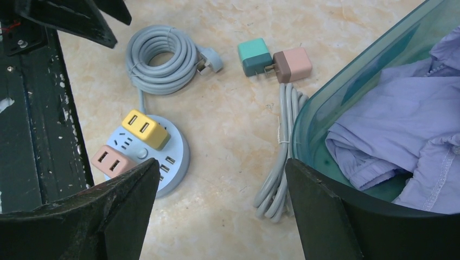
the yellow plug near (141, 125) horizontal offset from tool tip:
Left: 9.4cm.
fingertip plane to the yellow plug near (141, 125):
9.2cm.
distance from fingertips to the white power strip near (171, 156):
15.8cm.
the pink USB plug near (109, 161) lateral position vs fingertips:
Left: 12.4cm.
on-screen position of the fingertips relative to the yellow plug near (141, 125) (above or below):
Below.
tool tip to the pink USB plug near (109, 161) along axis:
5.6cm.
